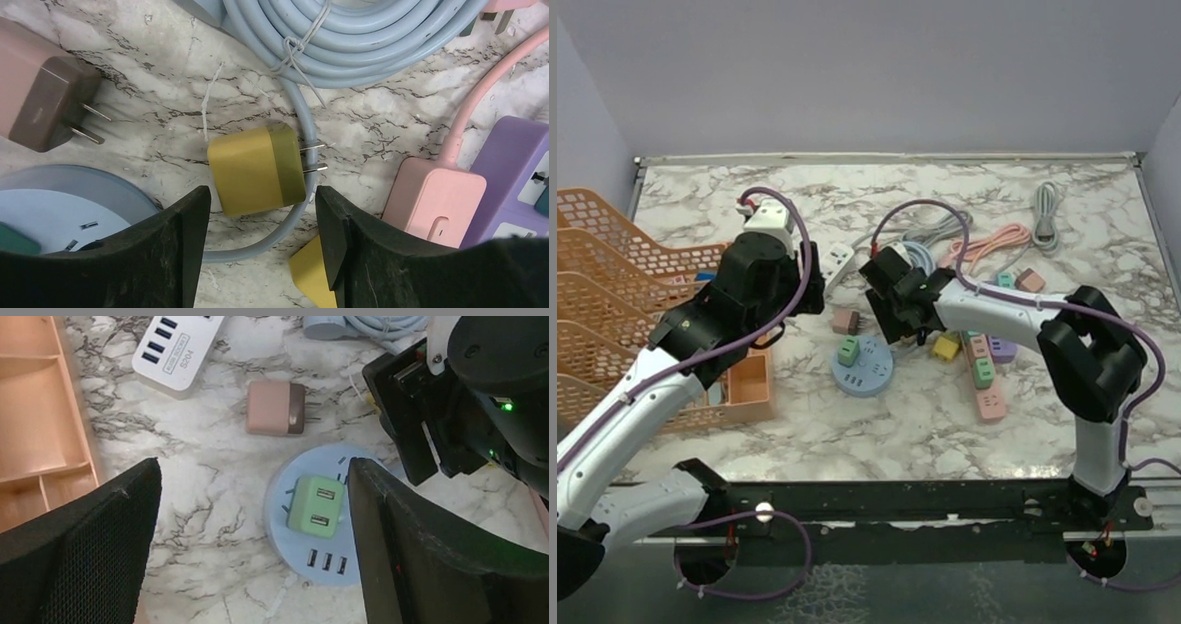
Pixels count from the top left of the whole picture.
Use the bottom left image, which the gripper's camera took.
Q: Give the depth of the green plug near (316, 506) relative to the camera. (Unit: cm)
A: approx. 31.0 cm
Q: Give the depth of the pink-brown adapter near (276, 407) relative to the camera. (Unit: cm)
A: approx. 36.6 cm
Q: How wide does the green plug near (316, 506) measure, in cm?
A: approx. 3.4 cm
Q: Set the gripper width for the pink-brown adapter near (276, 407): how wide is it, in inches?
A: approx. 1.8 in
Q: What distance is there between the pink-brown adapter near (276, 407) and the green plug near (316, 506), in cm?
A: approx. 9.0 cm
